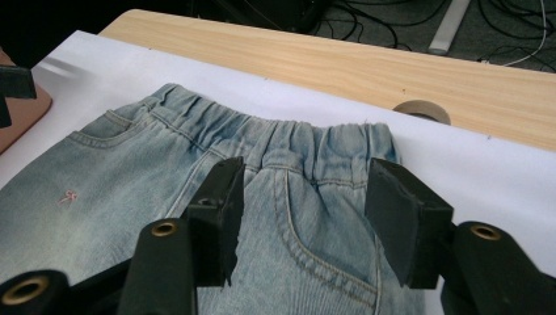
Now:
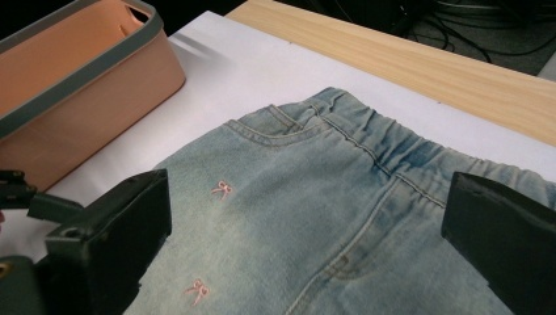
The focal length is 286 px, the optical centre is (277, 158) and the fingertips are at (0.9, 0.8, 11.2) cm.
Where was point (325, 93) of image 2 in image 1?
[160, 90]
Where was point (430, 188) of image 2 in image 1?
[234, 154]
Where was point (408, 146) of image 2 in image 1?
[222, 122]
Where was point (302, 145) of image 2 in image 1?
[131, 140]
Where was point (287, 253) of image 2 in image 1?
[111, 240]
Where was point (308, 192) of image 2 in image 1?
[138, 181]
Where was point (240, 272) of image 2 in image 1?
[75, 267]
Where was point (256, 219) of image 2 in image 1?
[95, 217]
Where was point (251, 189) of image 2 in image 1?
[88, 191]
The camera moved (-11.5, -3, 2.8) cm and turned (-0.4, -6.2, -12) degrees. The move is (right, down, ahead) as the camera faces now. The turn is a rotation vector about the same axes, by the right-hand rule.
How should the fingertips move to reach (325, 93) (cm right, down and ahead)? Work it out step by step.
Match in image 1: (160, 90)
Lens distortion: small
Without the rotation = (160, 90) rotated by (0.4, 6.2, 12) degrees = (210, 71)
Disparity in x = 210 − 325 = -115 px
Pixels from centre = 210 − 277 = -67 px
Depth = (focal length × move right − pixels from centre × move ahead) ÷ disparity = (286 × (-11.5) − (-67) × 2.8) ÷ (-115) = (-3289 − (-187.6)) ÷ (-115) = -3101.4 ÷ (-115) = 27.0 cm
Right of the camera = (x − centre x) × depth ÷ focal length = (325 − 277) × 27.0 ÷ 286 = 4.5 cm
Down from the camera = (y − centre y) × depth ÷ focal length = (93 − 158) × 27.0 ÷ 286 = -6.1 cm
From the fingertips = (right, down, depth) − fingertips = (4.5, -6.1, 27.0) − (0.9, 0.8, 11.2) = (3.6, -6.9, 15.8) cm
Is that point where the fingertips would close? no
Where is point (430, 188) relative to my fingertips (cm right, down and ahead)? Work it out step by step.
Match in image 1: (234, 154)
Lens distortion: small
Without the rotation = (234, 154) rotated by (0.4, 6.2, 12) degrees = (267, 147)
Disparity in x = 267 − 430 = -163 px
Pixels from centre = 267 − 277 = -10 px
Depth = (focal length × move right − pixels from centre × move ahead) ÷ disparity = (286 × (-11.5) − (-10) × 2.8) ÷ (-163) = (-3289 − (-28)) ÷ (-163) = -3261 ÷ (-163) = 20.0 cm
Right of the camera = (x − centre x) × depth ÷ focal length = (430 − 277) × 20.0 ÷ 286 = 10.7 cm
Down from the camera = (y − centre y) × depth ÷ focal length = (188 − 158) × 20.0 ÷ 286 = 2.1 cm
From the fingertips = (right, down, depth) − fingertips = (10.7, 2.1, 20.0) − (0.9, 0.8, 11.2) = (9.8, 1.3, 8.8) cm
Is that point where the fingertips would close? no
